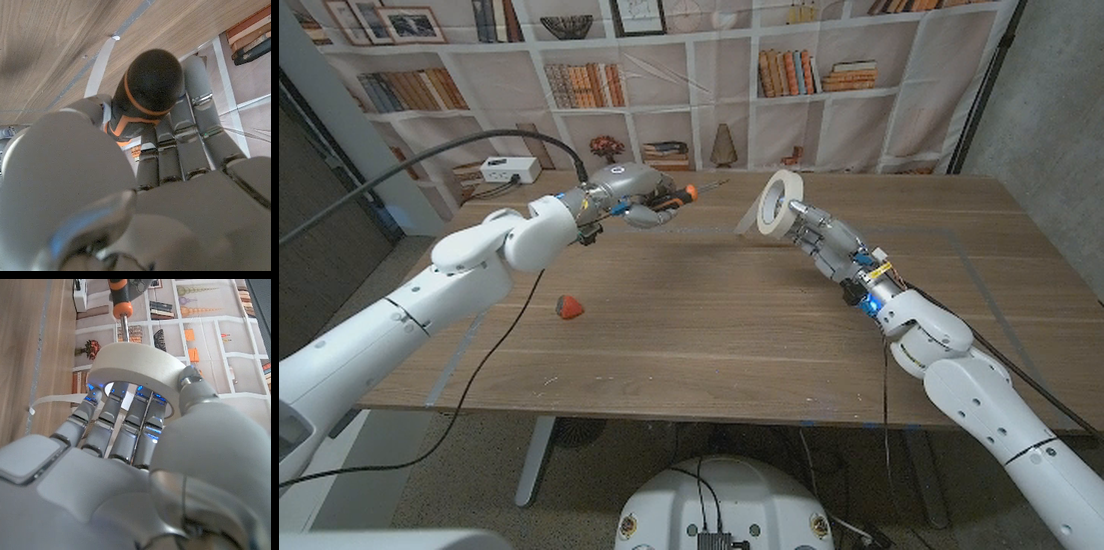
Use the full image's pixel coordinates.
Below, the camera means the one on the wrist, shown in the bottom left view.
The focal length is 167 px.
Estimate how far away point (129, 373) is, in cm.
12.3
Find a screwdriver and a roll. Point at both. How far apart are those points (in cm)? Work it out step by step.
Screwdriver: at (123, 306), depth ≈ 25.6 cm
Roll: at (137, 362), depth ≈ 12.2 cm
Offset across the image ≈ 12.2 cm
Depth offset = 25.6 - 12.2 = 13.4 cm
Straight-line distance = √(offset across the image² + depth offset²) = √(12.2² + 13.4²) = 18.1 cm
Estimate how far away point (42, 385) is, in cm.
40.9
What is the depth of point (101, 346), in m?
0.722
